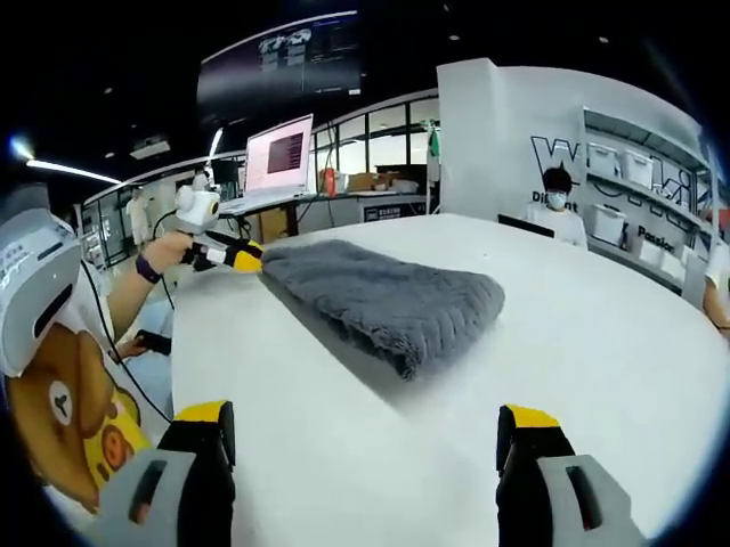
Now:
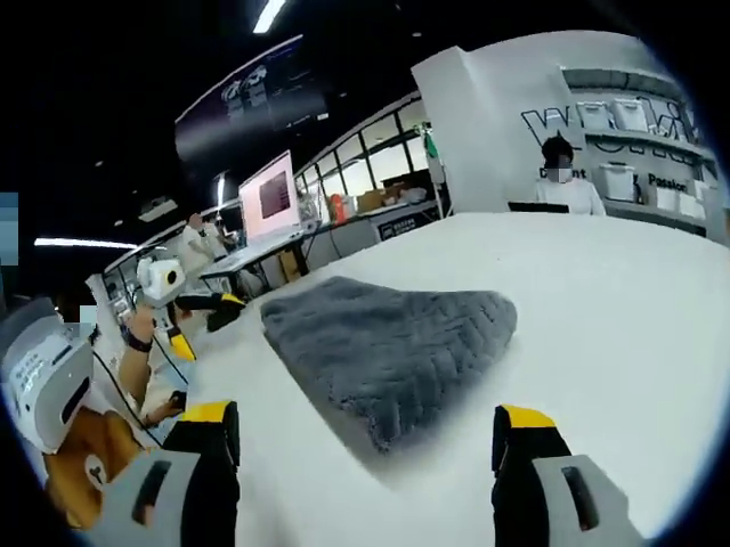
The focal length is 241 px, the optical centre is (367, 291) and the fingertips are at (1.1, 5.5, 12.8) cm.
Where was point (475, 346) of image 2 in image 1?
[478, 310]
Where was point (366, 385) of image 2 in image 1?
[397, 319]
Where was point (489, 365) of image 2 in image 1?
[485, 329]
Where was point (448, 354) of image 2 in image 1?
[458, 311]
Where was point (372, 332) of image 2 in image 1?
[385, 286]
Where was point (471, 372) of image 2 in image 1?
[474, 328]
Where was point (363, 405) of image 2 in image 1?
[397, 332]
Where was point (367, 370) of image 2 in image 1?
[392, 311]
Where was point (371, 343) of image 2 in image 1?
[386, 294]
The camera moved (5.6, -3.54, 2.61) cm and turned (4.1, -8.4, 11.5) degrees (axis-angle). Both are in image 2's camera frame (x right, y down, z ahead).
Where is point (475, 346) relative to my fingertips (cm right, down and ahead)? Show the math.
Match in image 1: (478, 310)
Lens distortion: small
Without the rotation = (478, 310) rotated by (-4.1, 8.4, -11.5) degrees = (528, 301)
Disparity in x = 528 - 475 = 53 px
Pixels from centre = 528 - 367 = 161 px
Depth = (focal length · move right - pixels from centre · move ahead) / disparity = (241 · 5.6 - 161 · 2.61) / 53 = (1349.6 - 420.21) / 53 = 929.39 / 53 = 17.5 cm
Right of the camera ≈ 8.6 cm
Down from the camera ≈ 4.4 cm
From the fingertips = (right, down, depth) - fingertips = (8.6, 4.4, 17.5) - (1.1, 5.5, 12.8) = (7.5, -1.1, 4.7) cm
If I closed now, would that point be between the fingertips? no
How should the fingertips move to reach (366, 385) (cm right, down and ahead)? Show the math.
Match in image 1: (397, 319)
Lens distortion: small
Without the rotation = (397, 319) rotated by (-4.1, 8.4, -11.5) degrees = (441, 327)
Disparity in x = 441 - 366 = 75 px
Pixels from centre = 441 - 367 = 74 px
Depth = (focal length · move right - pixels from centre · move ahead) / disparity = (241 · 5.6 - 74 · 2.61) / 75 = (1349.6 - 193.14) / 75 = 1156.46 / 75 = 15.4 cm
Right of the camera ≈ -0.1 cm
Down from the camera ≈ 6.4 cm
From the fingertips = (right, down, depth) - fingertips = (-0.1, 6.4, 15.4) - (1.1, 5.5, 12.8) = (-1.2, 0.9, 2.6) cm
If I closed now, would that point be between the fingertips? no
